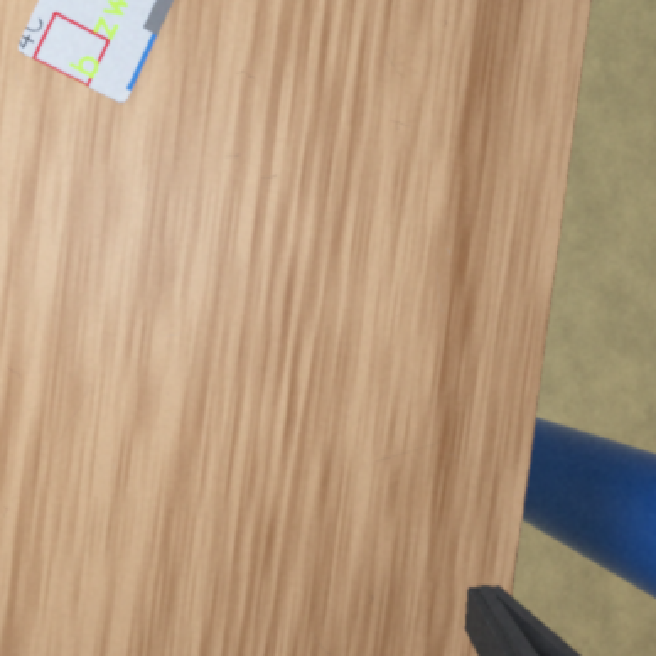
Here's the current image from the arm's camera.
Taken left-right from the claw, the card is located 5.1 cm left.
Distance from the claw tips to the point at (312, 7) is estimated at 31.3 cm.
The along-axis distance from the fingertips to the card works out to 26.6 cm.
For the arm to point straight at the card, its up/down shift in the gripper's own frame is 13.4 cm up.
